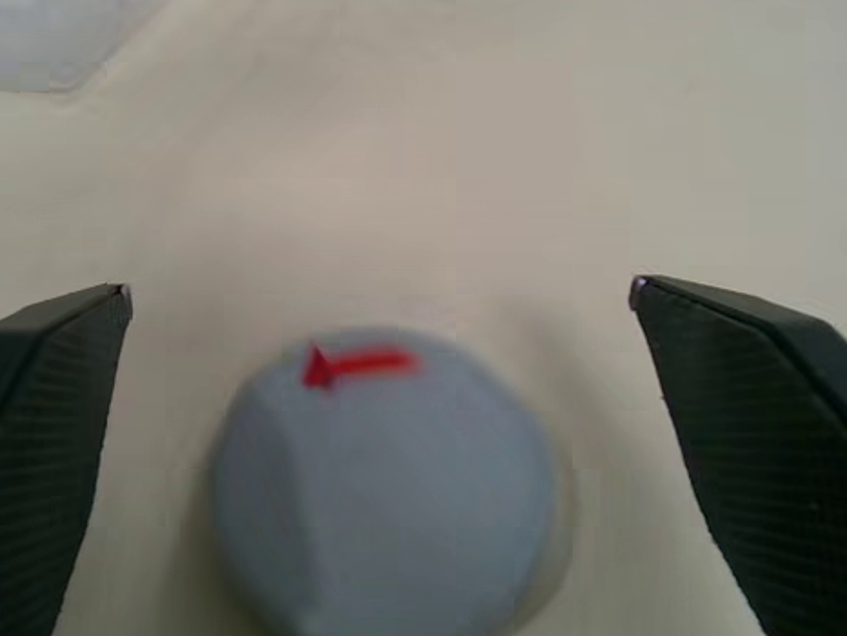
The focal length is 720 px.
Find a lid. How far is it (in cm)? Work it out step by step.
Pixel: (386, 496)
Edge pixels: (250, 607), (516, 395)
Size in pixels = √((516 - 250)² + (607 - 395)²) = 340 px
Actual size ≈ 5.1 cm
Distance from the camera = focal length × actual size / size in pixels = 720 × 5.1 / 340 = 10.8 cm
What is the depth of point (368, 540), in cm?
9.5
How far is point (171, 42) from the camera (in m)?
0.237
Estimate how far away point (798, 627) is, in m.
0.068
